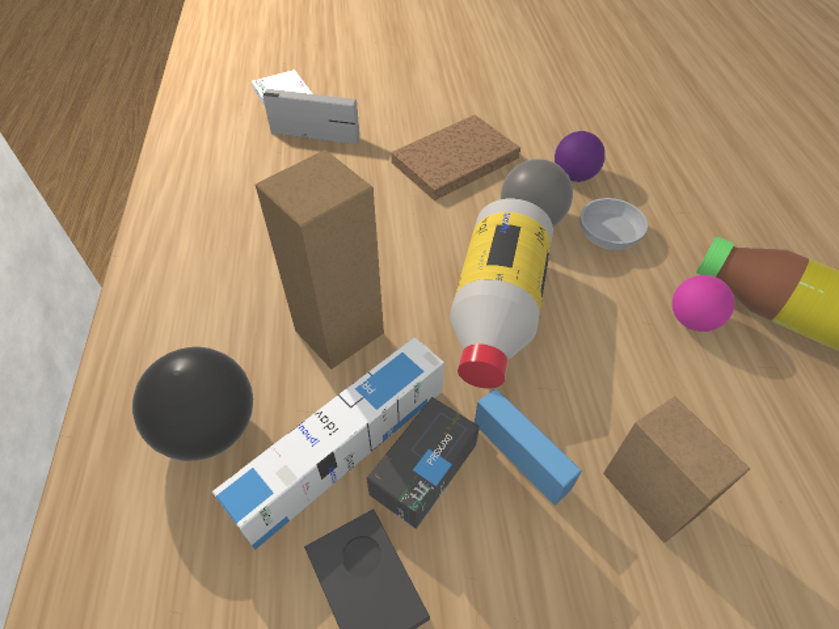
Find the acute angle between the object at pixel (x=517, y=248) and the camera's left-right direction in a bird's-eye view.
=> 76°
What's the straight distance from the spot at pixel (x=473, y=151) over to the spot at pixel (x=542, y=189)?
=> 0.111 m
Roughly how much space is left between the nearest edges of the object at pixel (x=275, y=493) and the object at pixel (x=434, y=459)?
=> 0.008 m
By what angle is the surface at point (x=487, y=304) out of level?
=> 33°
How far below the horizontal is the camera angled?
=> 52°
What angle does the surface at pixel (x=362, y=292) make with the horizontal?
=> 90°
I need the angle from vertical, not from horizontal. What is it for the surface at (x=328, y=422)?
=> 90°
